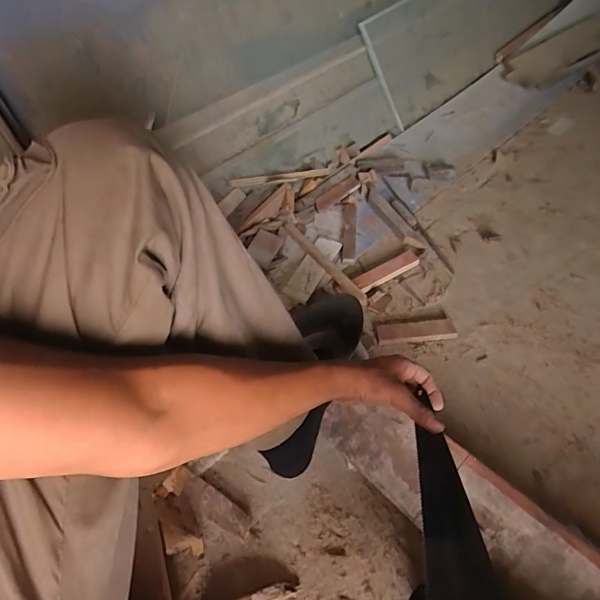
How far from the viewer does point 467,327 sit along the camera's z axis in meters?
0.806

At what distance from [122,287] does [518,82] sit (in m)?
1.437

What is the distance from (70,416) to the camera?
0.233 m

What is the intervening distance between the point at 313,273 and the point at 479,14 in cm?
109.6

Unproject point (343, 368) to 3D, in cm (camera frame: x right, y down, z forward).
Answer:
(4.8, 7.6, 45.6)

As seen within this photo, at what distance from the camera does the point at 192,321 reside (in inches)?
13.66

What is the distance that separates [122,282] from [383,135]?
1.020 m

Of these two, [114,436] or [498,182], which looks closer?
[114,436]

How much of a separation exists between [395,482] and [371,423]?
0.085m

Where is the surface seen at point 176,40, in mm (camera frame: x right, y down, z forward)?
(-242, -509, 810)

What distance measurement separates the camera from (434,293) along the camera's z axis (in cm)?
85.6

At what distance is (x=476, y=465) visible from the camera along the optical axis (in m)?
0.555

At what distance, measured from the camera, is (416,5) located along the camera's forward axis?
117.3 cm

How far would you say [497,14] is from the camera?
1338mm

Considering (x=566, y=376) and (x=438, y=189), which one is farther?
(x=438, y=189)

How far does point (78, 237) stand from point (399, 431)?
1.631ft

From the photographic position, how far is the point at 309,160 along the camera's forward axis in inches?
40.49

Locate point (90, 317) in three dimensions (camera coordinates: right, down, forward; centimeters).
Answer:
(-14.4, 1.2, 28.3)

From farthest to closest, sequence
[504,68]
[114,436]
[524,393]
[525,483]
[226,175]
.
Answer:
[504,68] → [226,175] → [524,393] → [525,483] → [114,436]

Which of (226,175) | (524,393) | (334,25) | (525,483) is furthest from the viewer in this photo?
(334,25)

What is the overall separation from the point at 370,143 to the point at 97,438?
41.76 inches

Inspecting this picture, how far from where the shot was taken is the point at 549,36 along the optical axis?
1363mm

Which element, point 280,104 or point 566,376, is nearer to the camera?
point 566,376
